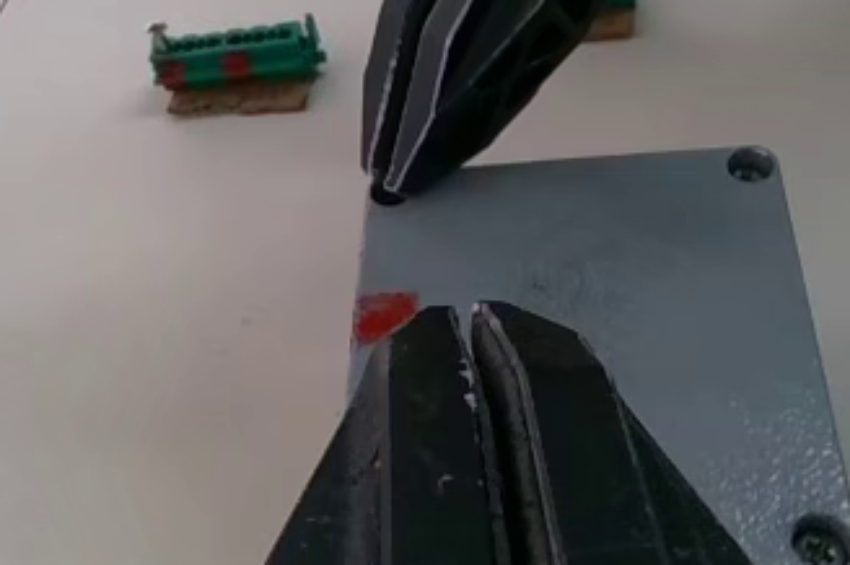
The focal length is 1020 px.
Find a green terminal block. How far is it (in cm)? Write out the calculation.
Pixel: (281, 53)
Opposite edges: (151, 58), (322, 49)
Apparent span = sqrt((322 - 151)**2 + (58 - 49)**2) = 171 px
True span ~ 4.5 cm
Depth = focal length * true span / apparent span = 1020 * 4.5 / 171 = 26.8 cm
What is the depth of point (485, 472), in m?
0.068
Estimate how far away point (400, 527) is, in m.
0.063
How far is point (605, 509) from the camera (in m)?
0.064
